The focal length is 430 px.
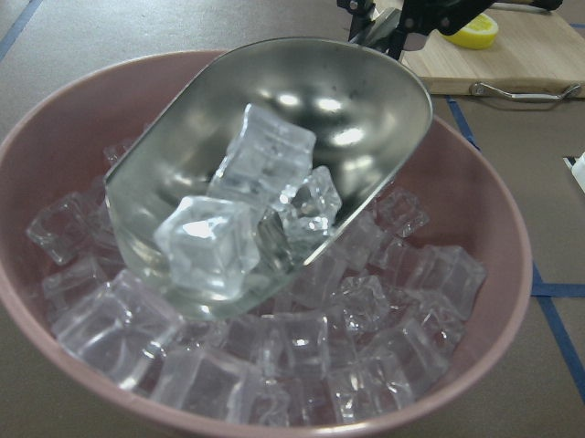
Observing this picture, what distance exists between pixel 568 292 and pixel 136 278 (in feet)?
0.863

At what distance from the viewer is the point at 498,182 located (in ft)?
0.661

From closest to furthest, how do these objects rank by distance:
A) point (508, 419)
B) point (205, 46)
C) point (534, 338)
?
point (508, 419), point (534, 338), point (205, 46)

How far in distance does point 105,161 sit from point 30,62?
0.219 metres

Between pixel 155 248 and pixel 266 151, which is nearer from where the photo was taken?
pixel 155 248

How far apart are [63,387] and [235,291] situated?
0.368 ft

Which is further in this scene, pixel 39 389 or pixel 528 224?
pixel 528 224

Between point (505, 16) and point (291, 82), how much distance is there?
0.411 meters

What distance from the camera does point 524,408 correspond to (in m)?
0.221

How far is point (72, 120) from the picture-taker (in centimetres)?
18.3

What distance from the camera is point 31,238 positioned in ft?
0.541

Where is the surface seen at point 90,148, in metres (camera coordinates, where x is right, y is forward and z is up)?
(-0.093, 0.195, 0.034)

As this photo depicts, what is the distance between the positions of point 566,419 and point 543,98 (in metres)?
0.303

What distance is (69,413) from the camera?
192mm

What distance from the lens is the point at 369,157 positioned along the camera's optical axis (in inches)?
7.69

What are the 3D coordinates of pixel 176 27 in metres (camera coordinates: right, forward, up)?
(-0.113, 0.413, 0.189)

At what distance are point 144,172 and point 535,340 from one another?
0.764 feet

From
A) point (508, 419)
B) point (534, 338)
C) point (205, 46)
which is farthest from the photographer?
point (205, 46)

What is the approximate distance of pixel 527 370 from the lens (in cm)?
23.5

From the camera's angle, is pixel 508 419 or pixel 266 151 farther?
pixel 508 419

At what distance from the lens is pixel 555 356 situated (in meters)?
0.243

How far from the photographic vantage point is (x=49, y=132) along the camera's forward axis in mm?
175

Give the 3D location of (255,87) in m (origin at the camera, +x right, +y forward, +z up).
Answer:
(-0.018, 0.205, 0.065)
